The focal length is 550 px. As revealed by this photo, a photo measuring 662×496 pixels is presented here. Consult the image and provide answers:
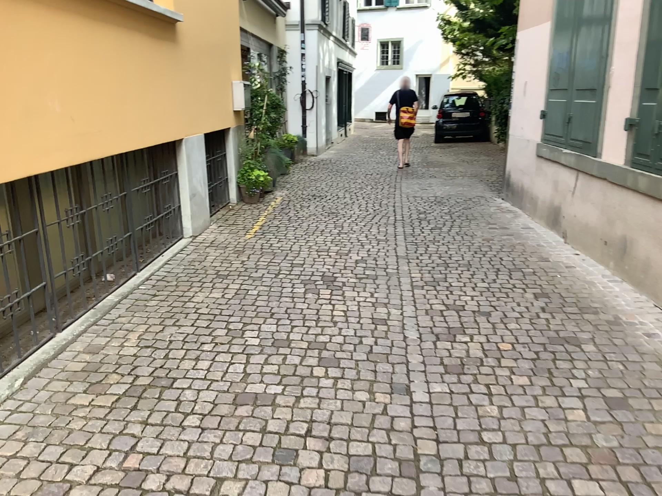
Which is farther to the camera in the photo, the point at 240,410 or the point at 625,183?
the point at 625,183

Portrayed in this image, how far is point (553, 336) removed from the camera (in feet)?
11.1

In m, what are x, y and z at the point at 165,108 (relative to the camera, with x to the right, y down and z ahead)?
(-1.39, -1.22, 4.78)

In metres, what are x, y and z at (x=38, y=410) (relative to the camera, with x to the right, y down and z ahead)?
(-1.33, 0.76, 2.56)

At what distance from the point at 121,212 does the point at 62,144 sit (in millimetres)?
1039

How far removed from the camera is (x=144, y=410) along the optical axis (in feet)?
8.48

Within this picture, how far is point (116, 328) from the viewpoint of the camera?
136 inches

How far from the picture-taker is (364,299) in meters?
4.02

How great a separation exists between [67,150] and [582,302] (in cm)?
351

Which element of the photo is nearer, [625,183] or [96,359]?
[96,359]

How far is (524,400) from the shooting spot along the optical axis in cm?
269

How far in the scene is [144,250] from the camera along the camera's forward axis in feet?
14.9

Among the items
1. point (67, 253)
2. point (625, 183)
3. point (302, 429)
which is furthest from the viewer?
point (625, 183)

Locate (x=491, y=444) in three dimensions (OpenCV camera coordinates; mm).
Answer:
(715, 846, 2371)

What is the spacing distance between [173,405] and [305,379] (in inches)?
26.6

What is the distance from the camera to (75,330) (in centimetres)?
336

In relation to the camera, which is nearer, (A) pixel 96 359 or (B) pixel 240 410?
(B) pixel 240 410

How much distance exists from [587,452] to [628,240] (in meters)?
2.41

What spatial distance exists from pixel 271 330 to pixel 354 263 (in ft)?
5.11

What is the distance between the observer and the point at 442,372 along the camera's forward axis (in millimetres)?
2984

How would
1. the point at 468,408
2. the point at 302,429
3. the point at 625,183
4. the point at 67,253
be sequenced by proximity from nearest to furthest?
the point at 302,429, the point at 468,408, the point at 67,253, the point at 625,183

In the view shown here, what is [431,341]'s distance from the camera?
336cm

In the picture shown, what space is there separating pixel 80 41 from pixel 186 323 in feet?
6.00
